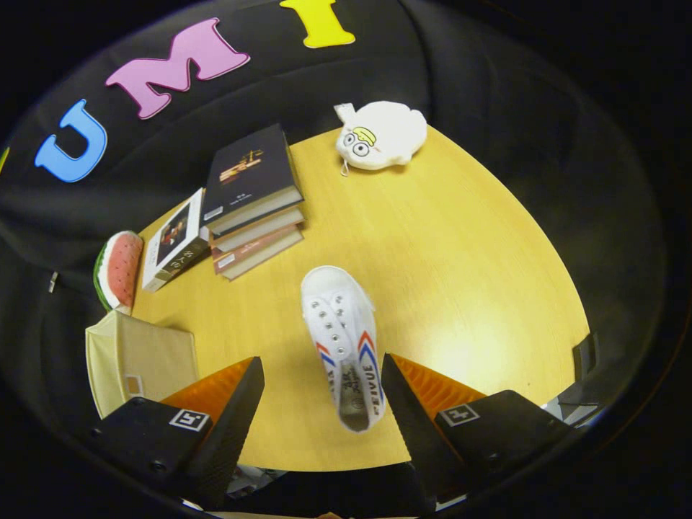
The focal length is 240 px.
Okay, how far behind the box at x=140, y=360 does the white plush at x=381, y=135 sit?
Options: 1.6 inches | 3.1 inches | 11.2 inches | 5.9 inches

5.9 inches

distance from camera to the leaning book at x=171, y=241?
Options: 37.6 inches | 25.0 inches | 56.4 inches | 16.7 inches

16.7 inches

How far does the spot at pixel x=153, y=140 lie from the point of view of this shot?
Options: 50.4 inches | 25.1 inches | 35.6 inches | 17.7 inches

17.7 inches

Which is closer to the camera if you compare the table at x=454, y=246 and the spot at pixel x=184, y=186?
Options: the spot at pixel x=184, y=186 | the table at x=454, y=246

the table at x=454, y=246

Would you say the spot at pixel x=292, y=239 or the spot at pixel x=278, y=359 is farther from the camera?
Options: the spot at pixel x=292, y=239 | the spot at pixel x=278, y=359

the spot at pixel x=292, y=239

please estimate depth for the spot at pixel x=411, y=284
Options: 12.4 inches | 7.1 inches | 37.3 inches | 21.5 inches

12.4 inches

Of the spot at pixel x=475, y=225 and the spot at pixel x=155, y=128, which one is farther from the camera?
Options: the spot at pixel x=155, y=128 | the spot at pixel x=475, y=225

the spot at pixel x=155, y=128

